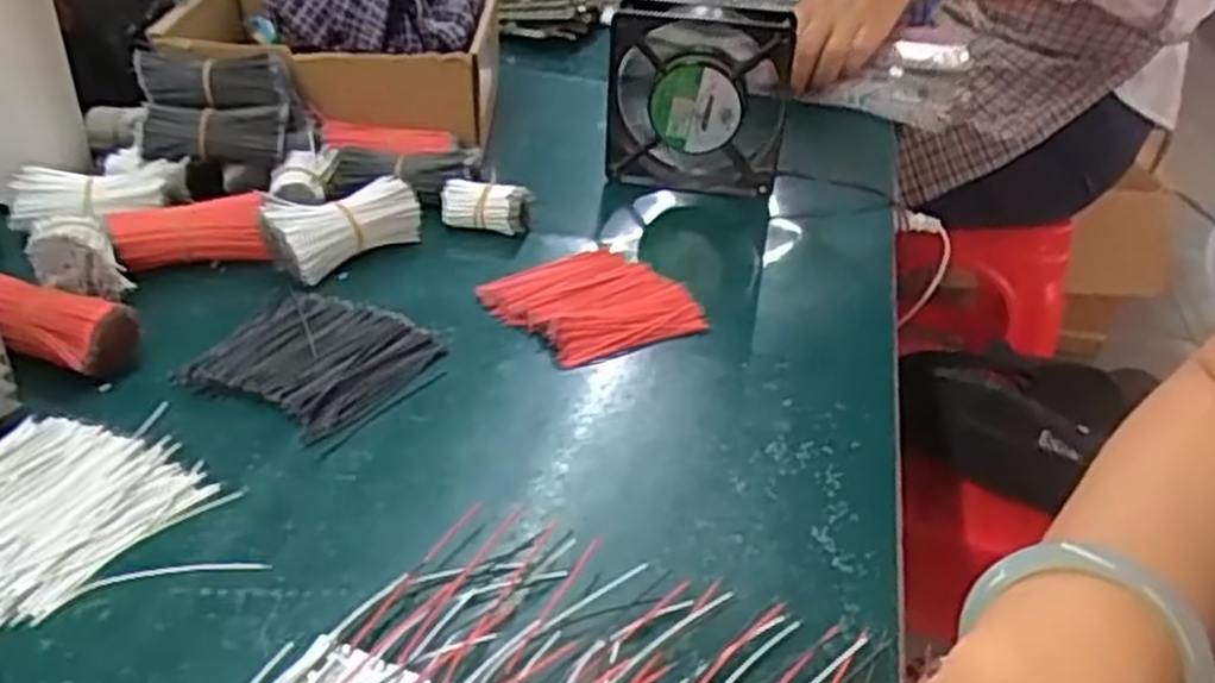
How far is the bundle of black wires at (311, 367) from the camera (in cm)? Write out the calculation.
Opposite edges: (178, 376), (446, 350)
Actual span ~ 13.3 cm
Apparent span = sqrt((446 - 178)**2 + (376 - 350)**2) = 269 px
Focal length ~ 950 px
Depth = focal length * actual span / apparent span = 950 * 13.3 / 269 = 47.0 cm
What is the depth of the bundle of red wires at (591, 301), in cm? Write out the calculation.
Opposite edges: (476, 290), (708, 327)
Actual span ~ 12.9 cm
Apparent span = sqrt((708 - 476)**2 + (327 - 290)**2) = 235 px
Depth = focal length * actual span / apparent span = 950 * 12.9 / 235 = 52.1 cm
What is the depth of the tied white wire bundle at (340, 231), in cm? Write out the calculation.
Opposite edges: (268, 244), (421, 220)
Actual span ~ 9.1 cm
Apparent span = sqrt((421 - 268)**2 + (244 - 220)**2) = 155 px
Depth = focal length * actual span / apparent span = 950 * 9.1 / 155 = 55.8 cm
